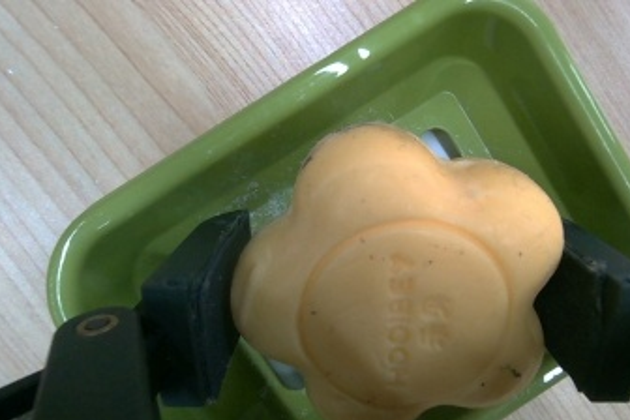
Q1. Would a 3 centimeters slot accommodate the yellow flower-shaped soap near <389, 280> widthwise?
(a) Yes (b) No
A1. (b) No

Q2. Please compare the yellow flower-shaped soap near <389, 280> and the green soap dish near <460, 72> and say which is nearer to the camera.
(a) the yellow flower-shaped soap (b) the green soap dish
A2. (a) the yellow flower-shaped soap

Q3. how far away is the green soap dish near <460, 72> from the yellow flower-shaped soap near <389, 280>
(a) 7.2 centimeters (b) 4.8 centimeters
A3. (a) 7.2 centimeters

